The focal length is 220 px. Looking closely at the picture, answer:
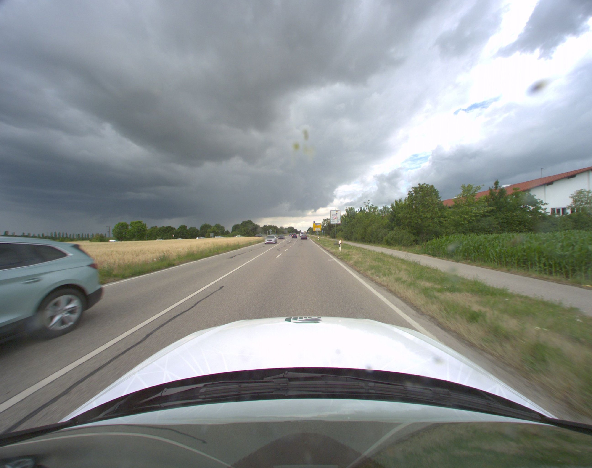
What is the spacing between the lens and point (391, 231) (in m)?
25.0

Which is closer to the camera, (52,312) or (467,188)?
(52,312)

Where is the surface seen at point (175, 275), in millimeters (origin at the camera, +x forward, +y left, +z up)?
(8977, 5038, -1717)

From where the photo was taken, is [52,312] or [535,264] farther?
[535,264]

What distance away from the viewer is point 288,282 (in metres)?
7.01

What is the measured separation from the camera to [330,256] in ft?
48.0

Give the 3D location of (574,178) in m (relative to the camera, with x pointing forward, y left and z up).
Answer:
(31.43, -38.97, 7.62)

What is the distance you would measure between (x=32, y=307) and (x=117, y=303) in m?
1.54

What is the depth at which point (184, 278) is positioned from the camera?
8236mm

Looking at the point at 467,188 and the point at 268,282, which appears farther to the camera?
the point at 467,188

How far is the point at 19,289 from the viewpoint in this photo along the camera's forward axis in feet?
9.88

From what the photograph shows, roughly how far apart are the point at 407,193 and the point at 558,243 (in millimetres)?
16593

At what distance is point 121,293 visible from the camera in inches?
187

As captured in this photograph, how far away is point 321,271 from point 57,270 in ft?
24.2

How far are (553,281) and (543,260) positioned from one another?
1.85 m

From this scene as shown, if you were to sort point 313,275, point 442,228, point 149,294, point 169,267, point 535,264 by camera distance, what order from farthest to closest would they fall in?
point 442,228
point 169,267
point 535,264
point 313,275
point 149,294

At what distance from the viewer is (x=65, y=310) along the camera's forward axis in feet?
11.8

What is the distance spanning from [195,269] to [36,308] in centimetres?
739

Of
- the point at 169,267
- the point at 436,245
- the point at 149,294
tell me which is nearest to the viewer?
the point at 149,294

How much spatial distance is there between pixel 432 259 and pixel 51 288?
14474 millimetres

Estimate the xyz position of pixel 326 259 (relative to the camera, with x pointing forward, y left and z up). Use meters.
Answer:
(13.28, -1.60, -1.57)

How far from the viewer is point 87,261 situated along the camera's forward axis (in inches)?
163

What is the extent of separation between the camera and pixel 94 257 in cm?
440
